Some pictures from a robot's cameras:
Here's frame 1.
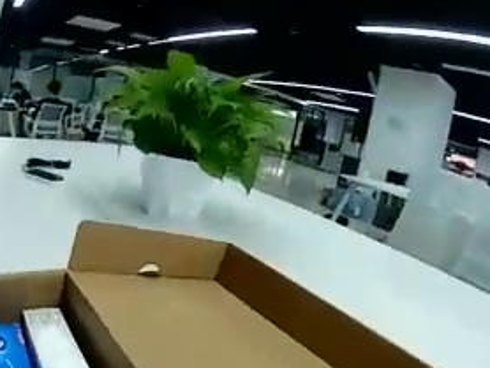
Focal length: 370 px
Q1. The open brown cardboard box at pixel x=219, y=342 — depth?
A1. about 0.222 meters

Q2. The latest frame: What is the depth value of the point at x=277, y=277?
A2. about 0.302 meters

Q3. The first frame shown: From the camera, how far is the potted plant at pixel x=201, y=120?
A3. about 0.680 meters

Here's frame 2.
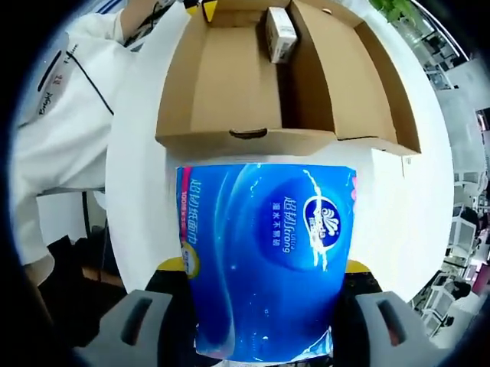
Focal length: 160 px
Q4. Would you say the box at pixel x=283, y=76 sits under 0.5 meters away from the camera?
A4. yes

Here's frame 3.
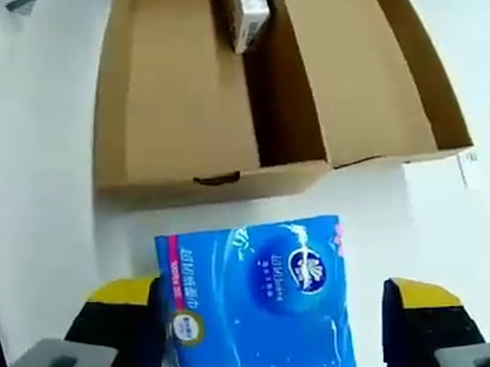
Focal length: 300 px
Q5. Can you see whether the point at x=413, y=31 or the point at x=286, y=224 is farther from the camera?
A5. the point at x=413, y=31

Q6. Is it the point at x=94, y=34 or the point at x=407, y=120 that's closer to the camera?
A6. the point at x=407, y=120

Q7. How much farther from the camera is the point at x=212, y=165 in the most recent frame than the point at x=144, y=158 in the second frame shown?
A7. 0.084 meters

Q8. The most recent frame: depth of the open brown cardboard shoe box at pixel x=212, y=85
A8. about 0.296 meters

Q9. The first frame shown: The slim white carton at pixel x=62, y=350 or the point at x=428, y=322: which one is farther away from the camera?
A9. the point at x=428, y=322

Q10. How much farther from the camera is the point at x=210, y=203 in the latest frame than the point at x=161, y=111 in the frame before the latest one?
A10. 0.161 meters

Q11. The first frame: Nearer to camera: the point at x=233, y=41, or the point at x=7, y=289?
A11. the point at x=7, y=289

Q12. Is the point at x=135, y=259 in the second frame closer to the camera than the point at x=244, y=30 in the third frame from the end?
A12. yes

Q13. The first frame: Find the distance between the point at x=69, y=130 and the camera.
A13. about 4.989 meters

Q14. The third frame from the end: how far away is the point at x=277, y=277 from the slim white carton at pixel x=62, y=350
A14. about 0.180 meters

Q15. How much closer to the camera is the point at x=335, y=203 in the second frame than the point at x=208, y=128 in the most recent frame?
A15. 0.218 meters

